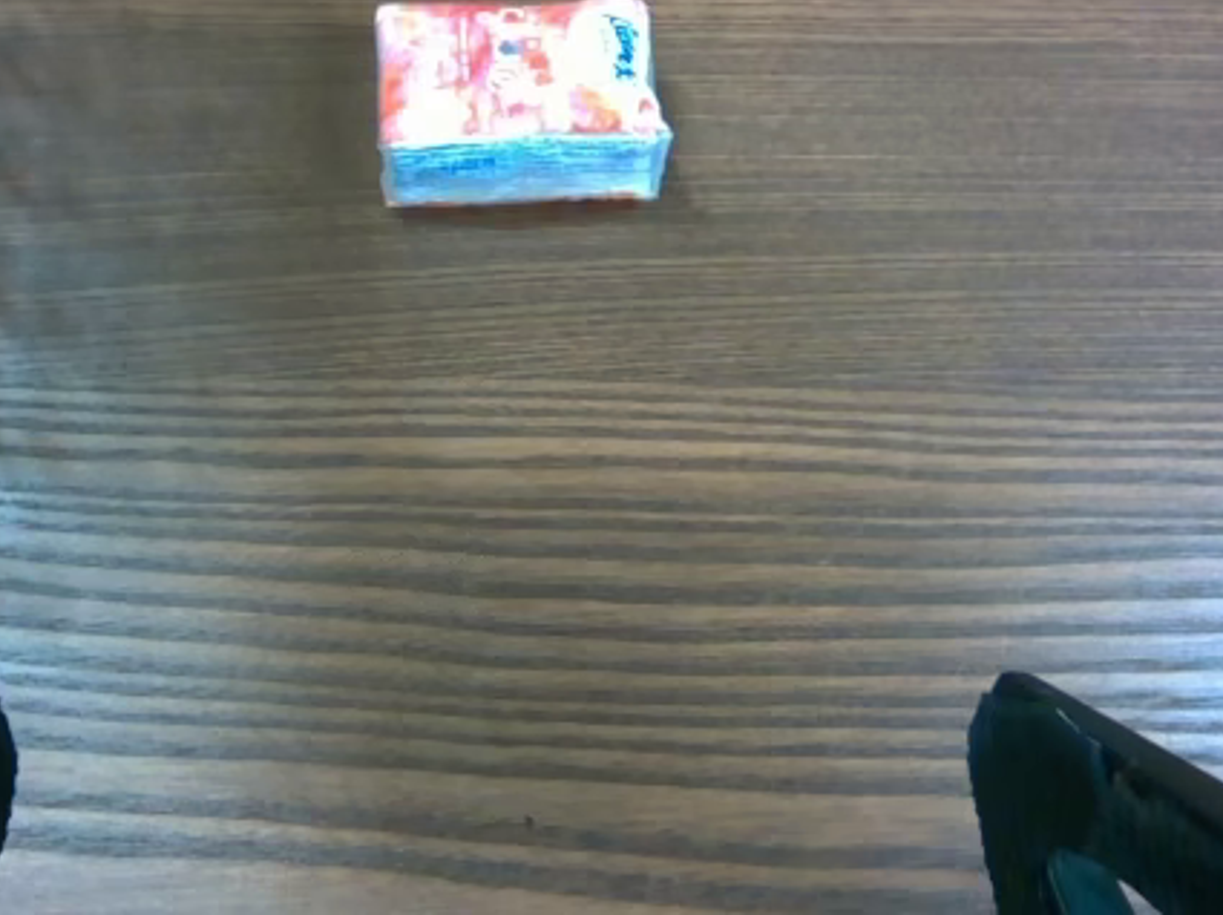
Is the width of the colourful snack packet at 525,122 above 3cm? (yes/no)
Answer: Yes.
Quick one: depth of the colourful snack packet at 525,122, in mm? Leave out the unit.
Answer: 235
